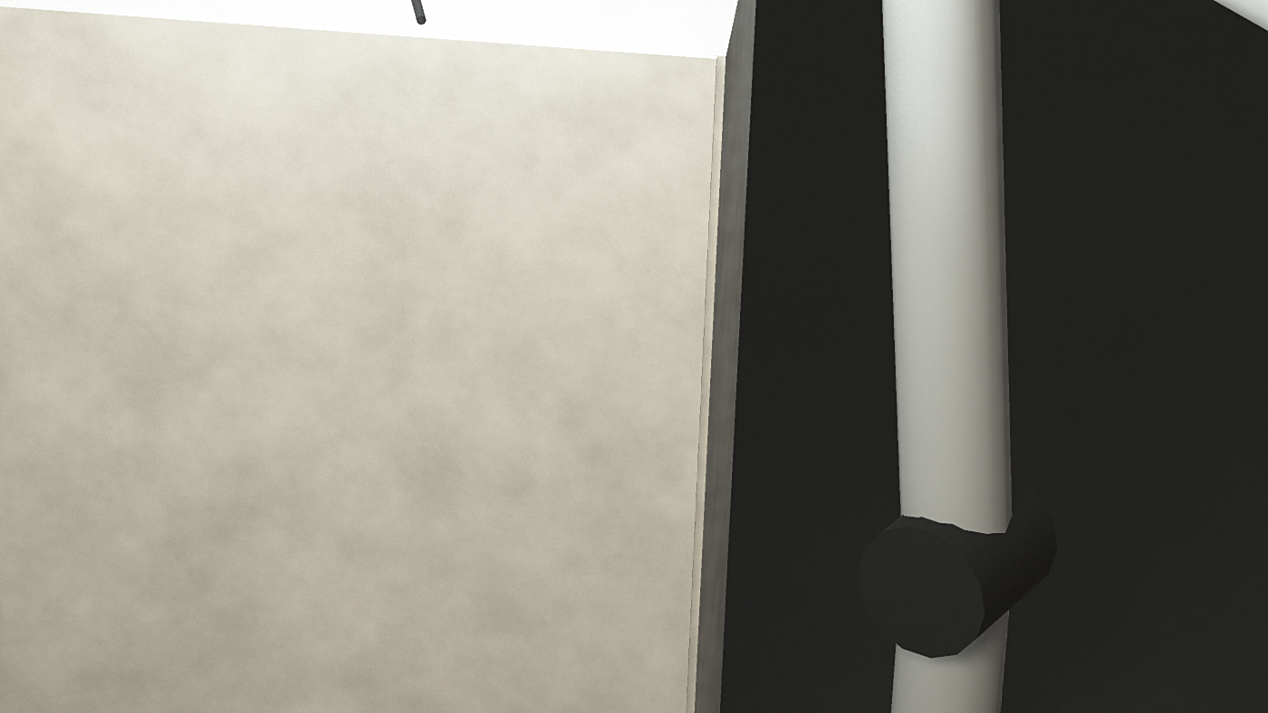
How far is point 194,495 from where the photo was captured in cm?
264.6

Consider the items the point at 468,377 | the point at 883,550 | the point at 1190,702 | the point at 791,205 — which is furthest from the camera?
the point at 791,205

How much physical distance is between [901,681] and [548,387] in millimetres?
437

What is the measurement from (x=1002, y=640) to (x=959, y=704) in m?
0.05

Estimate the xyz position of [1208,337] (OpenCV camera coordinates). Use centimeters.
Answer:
(46.8, -1.5, 361.4)

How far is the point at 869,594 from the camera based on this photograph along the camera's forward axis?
2.87 metres

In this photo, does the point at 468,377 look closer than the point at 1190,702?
Yes

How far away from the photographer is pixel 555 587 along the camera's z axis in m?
2.65

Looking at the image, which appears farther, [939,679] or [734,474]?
[734,474]

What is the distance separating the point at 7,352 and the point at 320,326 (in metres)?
0.19

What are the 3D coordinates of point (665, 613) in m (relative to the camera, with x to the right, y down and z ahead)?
(0.019, 0.154, 2.649)

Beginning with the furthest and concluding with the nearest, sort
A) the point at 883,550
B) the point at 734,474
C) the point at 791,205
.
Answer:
1. the point at 791,205
2. the point at 734,474
3. the point at 883,550

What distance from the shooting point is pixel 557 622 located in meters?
2.66

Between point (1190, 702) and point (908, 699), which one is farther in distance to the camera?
point (1190, 702)

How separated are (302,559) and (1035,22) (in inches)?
66.54

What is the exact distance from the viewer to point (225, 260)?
257.1 cm

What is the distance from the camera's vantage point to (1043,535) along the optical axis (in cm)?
288.2

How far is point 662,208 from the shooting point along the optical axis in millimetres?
2527

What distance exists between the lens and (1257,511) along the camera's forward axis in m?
3.36

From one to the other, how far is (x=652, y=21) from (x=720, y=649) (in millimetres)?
561

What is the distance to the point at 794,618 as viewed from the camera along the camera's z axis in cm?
319.5

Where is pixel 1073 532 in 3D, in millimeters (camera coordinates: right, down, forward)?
(329, 132, 3321)

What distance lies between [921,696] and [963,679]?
32mm
